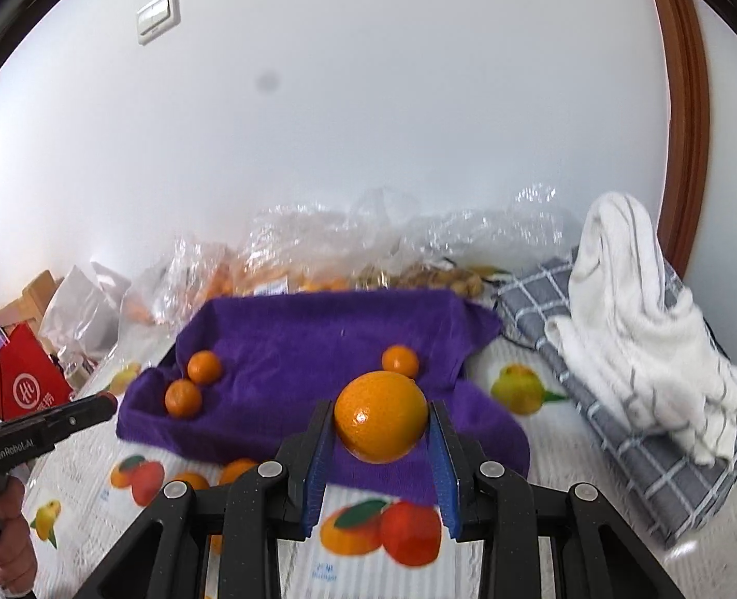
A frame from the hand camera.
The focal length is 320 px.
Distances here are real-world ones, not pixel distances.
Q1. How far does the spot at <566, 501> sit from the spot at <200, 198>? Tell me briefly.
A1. Just about 22.5 in.

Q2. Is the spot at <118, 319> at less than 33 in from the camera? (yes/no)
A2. yes

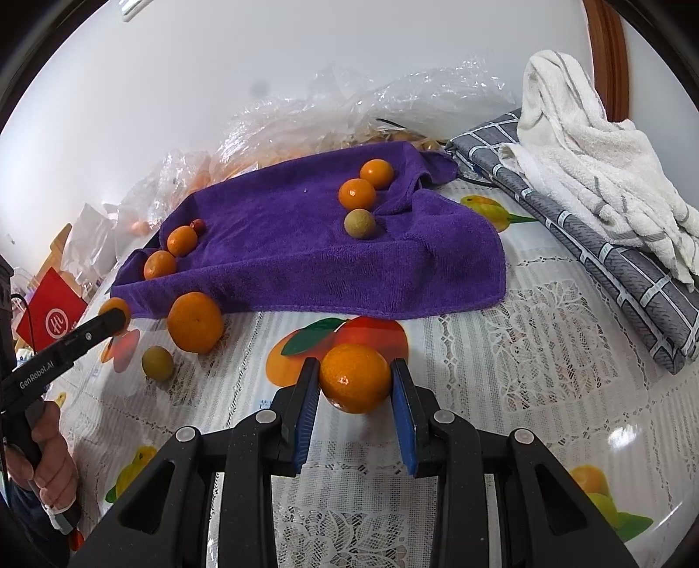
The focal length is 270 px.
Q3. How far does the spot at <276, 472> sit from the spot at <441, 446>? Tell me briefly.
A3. Just about 2.0 in.

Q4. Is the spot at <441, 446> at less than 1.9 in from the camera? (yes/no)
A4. no

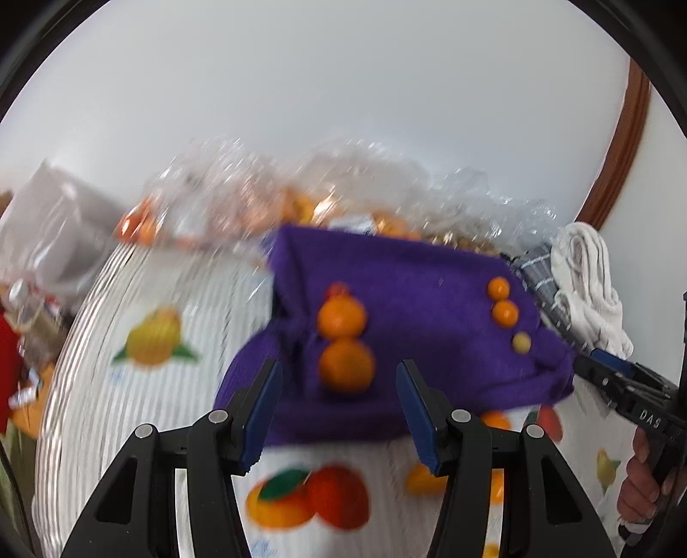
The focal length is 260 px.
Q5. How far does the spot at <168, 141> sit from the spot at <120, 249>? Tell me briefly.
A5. Just about 6.8 in.

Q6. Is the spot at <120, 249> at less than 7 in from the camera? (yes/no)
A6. no

